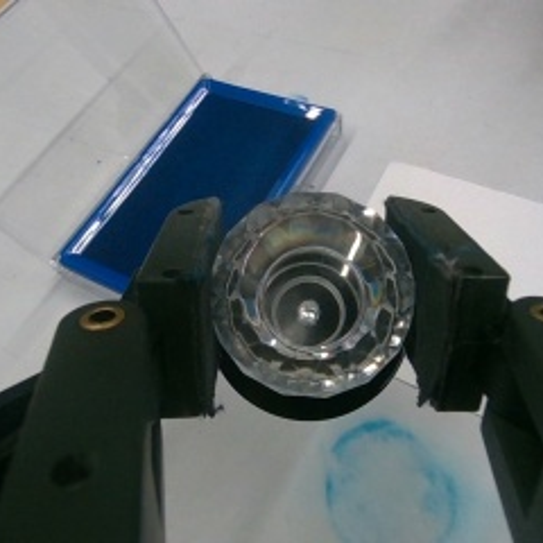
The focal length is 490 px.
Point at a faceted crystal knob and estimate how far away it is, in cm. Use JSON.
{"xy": [313, 286], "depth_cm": 9.5}
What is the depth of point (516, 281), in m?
0.21
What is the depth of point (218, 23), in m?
0.33
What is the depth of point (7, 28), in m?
0.20
